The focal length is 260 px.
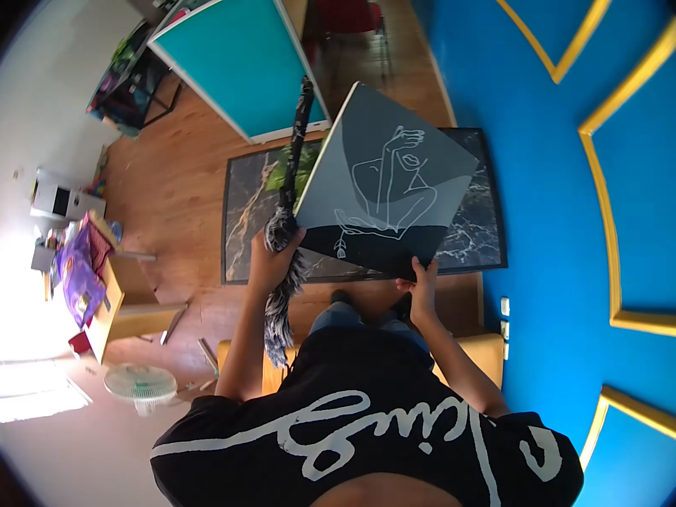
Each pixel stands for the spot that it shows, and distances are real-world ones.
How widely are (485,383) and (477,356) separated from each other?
1.951ft

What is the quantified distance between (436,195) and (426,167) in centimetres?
6.0

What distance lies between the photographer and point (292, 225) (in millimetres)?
400

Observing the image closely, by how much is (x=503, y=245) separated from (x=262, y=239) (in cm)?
91.6

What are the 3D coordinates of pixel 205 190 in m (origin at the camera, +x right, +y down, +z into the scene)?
(-1.081, -0.509, 1.875)

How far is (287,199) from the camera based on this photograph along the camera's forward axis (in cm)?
37.4

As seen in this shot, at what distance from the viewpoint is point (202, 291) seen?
1770 mm

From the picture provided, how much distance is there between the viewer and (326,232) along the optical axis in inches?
17.77

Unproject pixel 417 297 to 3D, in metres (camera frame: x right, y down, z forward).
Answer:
(0.150, 0.083, 0.470)

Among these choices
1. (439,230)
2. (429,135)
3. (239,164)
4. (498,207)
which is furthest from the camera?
(239,164)

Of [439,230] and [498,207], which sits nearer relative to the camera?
[439,230]

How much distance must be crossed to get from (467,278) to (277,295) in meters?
1.25

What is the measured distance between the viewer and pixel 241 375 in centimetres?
39.6

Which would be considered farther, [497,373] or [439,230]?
[497,373]

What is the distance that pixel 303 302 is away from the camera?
1.55 metres

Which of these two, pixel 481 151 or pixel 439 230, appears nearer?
pixel 439 230

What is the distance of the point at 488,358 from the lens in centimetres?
88.7

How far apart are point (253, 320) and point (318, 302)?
3.805ft

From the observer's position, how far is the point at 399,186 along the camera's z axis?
0.45 m

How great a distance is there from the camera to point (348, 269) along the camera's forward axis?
3.326 feet

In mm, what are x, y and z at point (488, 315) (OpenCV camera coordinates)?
(807, 339, 1204)

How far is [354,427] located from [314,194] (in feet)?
1.11

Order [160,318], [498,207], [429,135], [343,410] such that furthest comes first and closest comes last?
1. [160,318]
2. [498,207]
3. [429,135]
4. [343,410]
